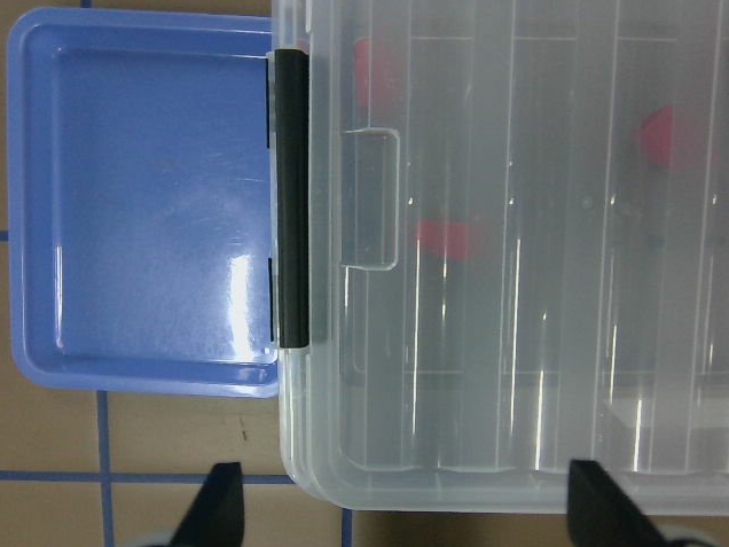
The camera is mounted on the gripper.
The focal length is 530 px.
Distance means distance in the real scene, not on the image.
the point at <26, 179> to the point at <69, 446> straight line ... 25.9 cm.
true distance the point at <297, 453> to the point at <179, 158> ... 29.5 cm.
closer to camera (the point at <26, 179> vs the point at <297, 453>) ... The point at <297, 453>.
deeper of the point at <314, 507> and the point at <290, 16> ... The point at <314, 507>.
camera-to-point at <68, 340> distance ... 50.9 cm.
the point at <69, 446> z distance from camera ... 52.2 cm.
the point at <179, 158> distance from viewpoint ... 48.8 cm.
